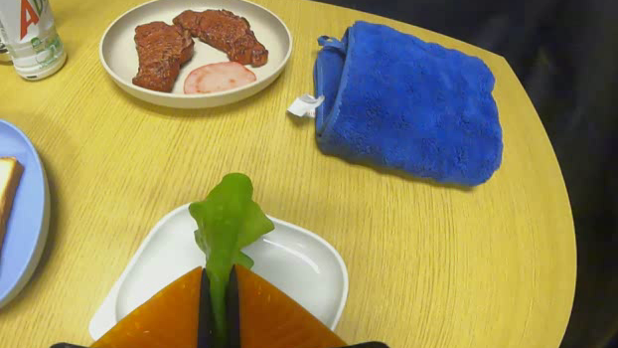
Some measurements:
Is the spot at pixel (326, 124) or is the spot at pixel (82, 303) the farther one from the camera?
=> The spot at pixel (326, 124)
Is the spot at pixel (136, 99) or is the spot at pixel (120, 178) the farther one from the camera?
=> The spot at pixel (136, 99)
Is the spot at pixel (158, 306) or is the spot at pixel (296, 11) the farther one from the camera?
=> The spot at pixel (296, 11)
